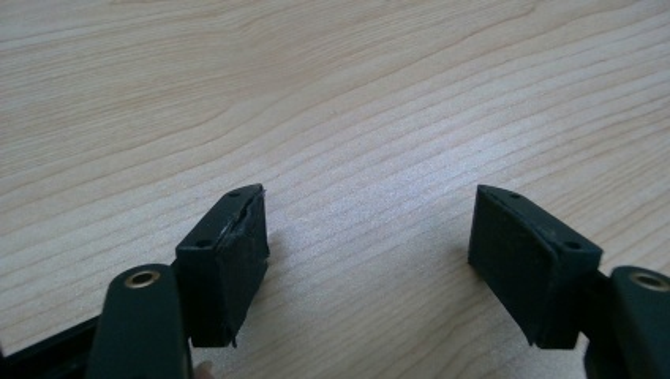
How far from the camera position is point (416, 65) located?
0.488 feet

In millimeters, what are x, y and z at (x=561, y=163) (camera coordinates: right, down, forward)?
(82, -10, 123)

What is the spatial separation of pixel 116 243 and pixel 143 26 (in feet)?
0.37

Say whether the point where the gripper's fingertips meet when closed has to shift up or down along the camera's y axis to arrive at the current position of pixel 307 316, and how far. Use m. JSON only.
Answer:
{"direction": "down", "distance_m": 0.029}

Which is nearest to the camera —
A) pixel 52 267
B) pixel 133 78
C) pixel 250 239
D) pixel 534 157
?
pixel 250 239

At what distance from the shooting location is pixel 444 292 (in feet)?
0.33

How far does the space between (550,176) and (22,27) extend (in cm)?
24.1

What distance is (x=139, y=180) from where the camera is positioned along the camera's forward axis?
4.73 inches

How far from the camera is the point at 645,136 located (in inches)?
5.08

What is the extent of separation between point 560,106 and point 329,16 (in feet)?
0.36

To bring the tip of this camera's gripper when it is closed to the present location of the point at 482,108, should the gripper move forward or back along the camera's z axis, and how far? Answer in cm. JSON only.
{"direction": "forward", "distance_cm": 2.3}

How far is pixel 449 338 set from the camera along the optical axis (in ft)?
0.31

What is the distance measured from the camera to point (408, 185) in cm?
11.9

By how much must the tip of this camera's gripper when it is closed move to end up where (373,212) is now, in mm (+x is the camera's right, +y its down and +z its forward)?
(3, 0, 0)

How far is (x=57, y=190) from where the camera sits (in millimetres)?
118

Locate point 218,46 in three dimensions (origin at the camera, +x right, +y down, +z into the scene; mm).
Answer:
(-53, -65, 156)

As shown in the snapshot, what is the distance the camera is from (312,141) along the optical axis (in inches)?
5.06

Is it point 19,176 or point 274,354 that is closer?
point 274,354

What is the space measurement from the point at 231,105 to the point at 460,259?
103 millimetres

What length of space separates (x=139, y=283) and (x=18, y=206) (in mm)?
88

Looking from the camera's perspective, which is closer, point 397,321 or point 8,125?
point 397,321

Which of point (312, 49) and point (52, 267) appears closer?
point (52, 267)

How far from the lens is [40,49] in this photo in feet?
0.51

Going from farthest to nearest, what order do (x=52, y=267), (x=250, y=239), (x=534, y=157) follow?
(x=534, y=157)
(x=52, y=267)
(x=250, y=239)

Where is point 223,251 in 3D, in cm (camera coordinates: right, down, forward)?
(-2.2, 1.2, 6.7)

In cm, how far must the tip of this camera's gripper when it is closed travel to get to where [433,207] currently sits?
2.3
